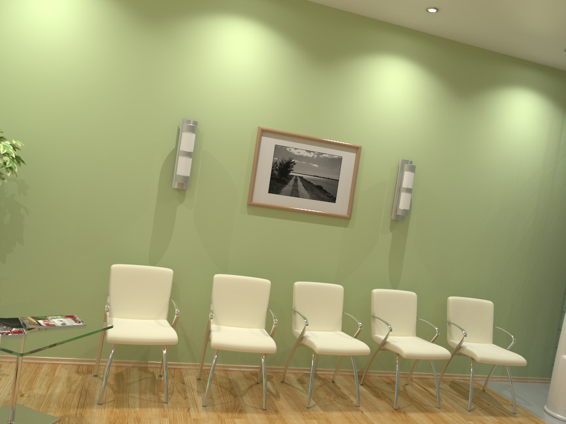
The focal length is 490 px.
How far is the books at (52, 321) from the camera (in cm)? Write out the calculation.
Endpoints: (21, 322), (82, 320)
True span ≈ 37.6 cm
Span in the image = √((82 − 21)² + (322 − 320)²) = 61 px
Depth = focal length × true span ÷ span in the image = 490 × 37.6 ÷ 61 = 302.0 cm
